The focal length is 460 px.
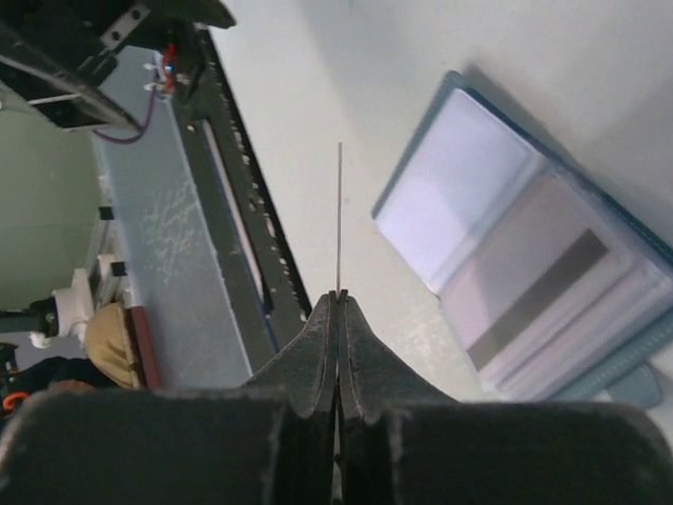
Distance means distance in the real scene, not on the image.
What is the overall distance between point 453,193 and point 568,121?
2.45 inches

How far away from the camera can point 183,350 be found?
628 mm

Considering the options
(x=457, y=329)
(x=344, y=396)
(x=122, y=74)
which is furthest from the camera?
(x=122, y=74)

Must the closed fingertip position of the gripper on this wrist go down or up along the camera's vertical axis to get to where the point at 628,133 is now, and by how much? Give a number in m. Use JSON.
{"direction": "up", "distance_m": 0.065}

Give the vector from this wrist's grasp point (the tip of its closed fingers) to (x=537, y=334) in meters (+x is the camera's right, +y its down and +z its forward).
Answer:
(0.086, 0.018, 0.043)

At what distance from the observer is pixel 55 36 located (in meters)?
0.265

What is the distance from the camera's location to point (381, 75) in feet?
0.939

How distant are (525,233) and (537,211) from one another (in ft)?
0.035

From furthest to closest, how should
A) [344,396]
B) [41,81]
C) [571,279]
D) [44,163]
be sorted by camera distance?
[44,163] → [41,81] → [571,279] → [344,396]

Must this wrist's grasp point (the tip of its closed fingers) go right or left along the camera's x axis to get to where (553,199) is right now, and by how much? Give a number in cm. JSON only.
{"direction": "right", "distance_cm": 9.2}

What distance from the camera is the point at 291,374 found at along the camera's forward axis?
0.083 m

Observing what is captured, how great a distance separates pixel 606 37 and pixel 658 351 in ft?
0.425

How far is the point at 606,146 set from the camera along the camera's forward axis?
186 mm

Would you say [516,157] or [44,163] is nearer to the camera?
[516,157]

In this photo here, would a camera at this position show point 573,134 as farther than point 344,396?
Yes

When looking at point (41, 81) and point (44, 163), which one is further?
point (44, 163)

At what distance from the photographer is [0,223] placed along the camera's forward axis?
158.9cm

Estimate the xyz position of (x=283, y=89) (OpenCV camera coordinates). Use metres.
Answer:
(-0.044, -0.135, 0.376)

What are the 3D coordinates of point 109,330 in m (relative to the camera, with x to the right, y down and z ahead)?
(-0.425, 0.147, 0.851)

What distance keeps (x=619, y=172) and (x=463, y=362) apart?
0.128 metres

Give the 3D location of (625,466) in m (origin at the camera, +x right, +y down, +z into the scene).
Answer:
(0.019, 0.014, 0.030)

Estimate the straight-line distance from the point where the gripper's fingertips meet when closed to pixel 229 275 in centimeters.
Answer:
34.9

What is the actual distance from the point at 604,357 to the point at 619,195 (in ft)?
0.221

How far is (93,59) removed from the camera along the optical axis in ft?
0.930

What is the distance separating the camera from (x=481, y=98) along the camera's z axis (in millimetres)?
221

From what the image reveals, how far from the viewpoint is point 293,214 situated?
14.98 inches

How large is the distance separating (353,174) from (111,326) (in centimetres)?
70.9
